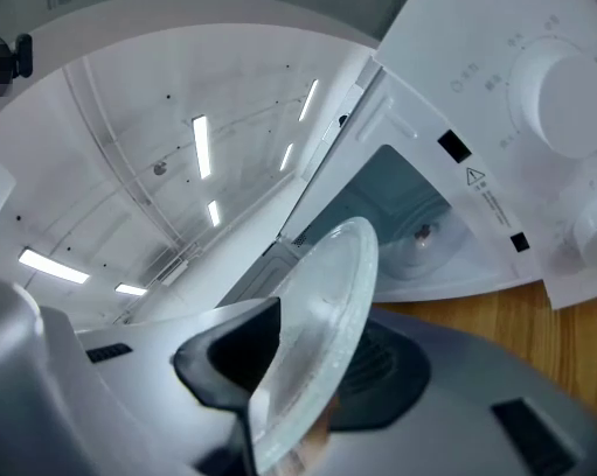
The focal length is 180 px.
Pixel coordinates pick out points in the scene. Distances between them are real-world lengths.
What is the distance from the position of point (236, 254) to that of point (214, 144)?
106.23 inches

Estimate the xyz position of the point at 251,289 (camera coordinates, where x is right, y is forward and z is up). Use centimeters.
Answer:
(-8.8, 32.8, -9.9)

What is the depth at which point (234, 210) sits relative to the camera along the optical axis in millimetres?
4741

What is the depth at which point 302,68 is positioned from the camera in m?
2.432

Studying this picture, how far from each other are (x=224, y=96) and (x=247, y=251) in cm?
342.2

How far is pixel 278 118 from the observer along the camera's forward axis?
3.202 m

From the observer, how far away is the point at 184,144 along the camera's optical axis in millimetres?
2130

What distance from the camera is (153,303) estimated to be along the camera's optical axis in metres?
3.602

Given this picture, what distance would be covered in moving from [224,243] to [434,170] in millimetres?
4837

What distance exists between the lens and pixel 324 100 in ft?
11.958

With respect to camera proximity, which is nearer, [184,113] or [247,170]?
[184,113]

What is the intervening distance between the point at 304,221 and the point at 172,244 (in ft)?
14.319

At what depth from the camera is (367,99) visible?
88 millimetres

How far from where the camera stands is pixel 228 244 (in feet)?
14.677

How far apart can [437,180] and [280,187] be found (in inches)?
232.50

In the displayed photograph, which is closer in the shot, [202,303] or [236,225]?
[202,303]

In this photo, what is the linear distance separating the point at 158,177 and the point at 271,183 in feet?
11.721

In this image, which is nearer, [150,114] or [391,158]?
[391,158]

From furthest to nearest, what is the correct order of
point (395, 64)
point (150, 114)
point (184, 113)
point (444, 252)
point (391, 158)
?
point (184, 113)
point (150, 114)
point (391, 158)
point (444, 252)
point (395, 64)

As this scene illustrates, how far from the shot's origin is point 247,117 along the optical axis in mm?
2618

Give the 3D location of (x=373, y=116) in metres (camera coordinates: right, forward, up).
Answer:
(0.050, 0.095, 0.080)

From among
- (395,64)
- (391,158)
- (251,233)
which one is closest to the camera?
(395,64)

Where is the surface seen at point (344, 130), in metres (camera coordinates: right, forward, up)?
(0.035, 0.116, 0.081)
